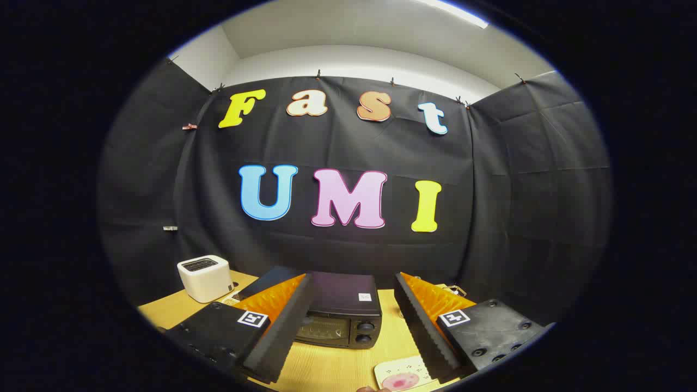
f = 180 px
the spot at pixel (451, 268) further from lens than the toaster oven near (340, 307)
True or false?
true
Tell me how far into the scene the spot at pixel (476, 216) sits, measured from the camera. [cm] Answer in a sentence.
Seen from the camera, the spot at pixel (476, 216) lies at a depth of 93.7 cm.
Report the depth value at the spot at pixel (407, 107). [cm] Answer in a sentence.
Looking through the camera, the spot at pixel (407, 107) is about 95.5 cm away.
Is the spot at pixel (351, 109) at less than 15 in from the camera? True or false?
false
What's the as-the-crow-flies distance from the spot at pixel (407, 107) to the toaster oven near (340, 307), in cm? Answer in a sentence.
Going straight from the spot at pixel (407, 107) to the toaster oven near (340, 307) covers 121.2 cm.
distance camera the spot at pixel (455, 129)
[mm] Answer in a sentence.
The distance from the camera to the spot at pixel (455, 129) is 986 mm.
